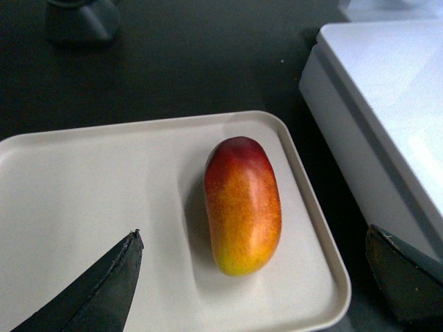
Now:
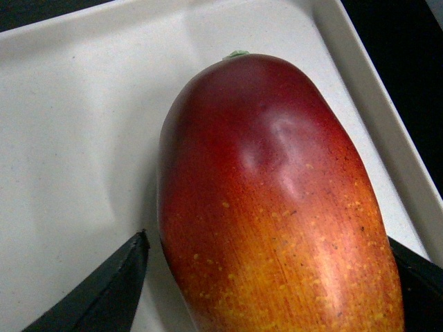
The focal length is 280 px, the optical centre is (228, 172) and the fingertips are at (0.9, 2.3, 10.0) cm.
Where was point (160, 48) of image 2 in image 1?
[211, 135]
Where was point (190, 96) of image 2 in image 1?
[220, 145]
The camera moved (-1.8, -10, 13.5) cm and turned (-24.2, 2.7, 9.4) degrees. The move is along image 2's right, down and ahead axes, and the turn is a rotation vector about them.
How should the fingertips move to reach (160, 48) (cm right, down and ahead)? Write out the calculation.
In image 1: (211, 135)
Lens distortion: small
Without the rotation = (211, 135) rotated by (24.2, -2.7, -9.4) degrees = (176, 4)
Disparity in y = 4 - 48 = -44 px
Pixels from centre = 4 - 172 = -168 px
Depth = (focal length * move down - pixels from centre * move ahead) / disparity = (280 * (-10) - (-168) * 13.5) / (-44) = (-2800 - (-2268)) / (-44) = -532 / (-44) = 12.1 cm
Right of the camera = (x - centre x) * depth / focal length = (160 - 228) * 12.1 / 280 = -2.9 cm
Down from the camera = (y - centre y) * depth / focal length = (48 - 172) * 12.1 / 280 = -5.4 cm
From the fingertips = (right, down, depth) - fingertips = (-2.9, -5.4, 12.1) - (0.9, 2.3, 10.0) = (-3.8, -7.7, 2.1) cm
If I closed now, would that point be between the fingertips? no
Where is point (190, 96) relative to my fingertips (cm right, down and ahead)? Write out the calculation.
In image 1: (220, 145)
Lens distortion: small
Without the rotation = (220, 145) rotated by (24.2, -2.7, -9.4) degrees = (189, 16)
Disparity in y = 16 - 96 = -80 px
Pixels from centre = 16 - 172 = -156 px
Depth = (focal length * move down - pixels from centre * move ahead) / disparity = (280 * (-10) - (-156) * 13.5) / (-80) = (-2800 - (-2106)) / (-80) = -694 / (-80) = 8.7 cm
Right of the camera = (x - centre x) * depth / focal length = (190 - 228) * 8.7 / 280 = -1.2 cm
Down from the camera = (y - centre y) * depth / focal length = (96 - 172) * 8.7 / 280 = -2.4 cm
From the fingertips = (right, down, depth) - fingertips = (-1.2, -2.4, 8.7) - (0.9, 2.3, 10.0) = (-2.1, -4.7, -1.3) cm
If I closed now, would that point be between the fingertips? no
